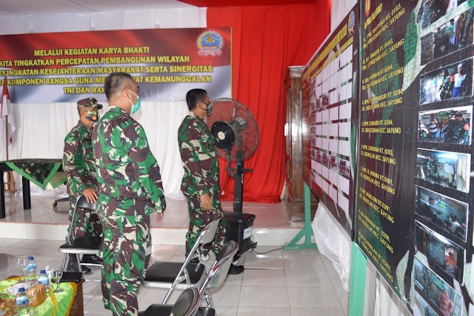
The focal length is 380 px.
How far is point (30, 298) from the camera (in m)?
1.770
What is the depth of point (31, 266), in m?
2.109
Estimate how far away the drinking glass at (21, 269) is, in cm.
216.0
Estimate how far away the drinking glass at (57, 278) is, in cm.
205.3
